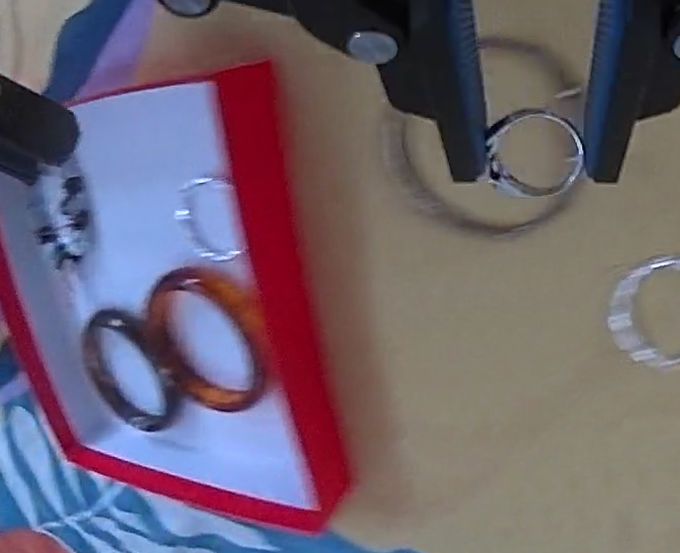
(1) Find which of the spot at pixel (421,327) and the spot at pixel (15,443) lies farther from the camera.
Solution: Comparing how far the spot at pixel (421,327) and the spot at pixel (15,443) are from the camera, the farther is the spot at pixel (15,443).
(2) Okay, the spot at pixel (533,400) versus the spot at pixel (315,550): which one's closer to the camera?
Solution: From the camera's viewpoint, the closer of the spot at pixel (533,400) and the spot at pixel (315,550) is the spot at pixel (533,400).
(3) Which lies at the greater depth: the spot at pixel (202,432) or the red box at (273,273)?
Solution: Between the spot at pixel (202,432) and the red box at (273,273), the object deeper in the scene is the spot at pixel (202,432).
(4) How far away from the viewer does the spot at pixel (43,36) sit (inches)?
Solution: The z-distance from the camera to the spot at pixel (43,36) is 11.0 inches.
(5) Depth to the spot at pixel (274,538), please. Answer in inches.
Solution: The depth of the spot at pixel (274,538) is 13.2 inches.
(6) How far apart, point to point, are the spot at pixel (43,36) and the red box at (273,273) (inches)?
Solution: The distance of the spot at pixel (43,36) from the red box at (273,273) is about 7.4 inches.
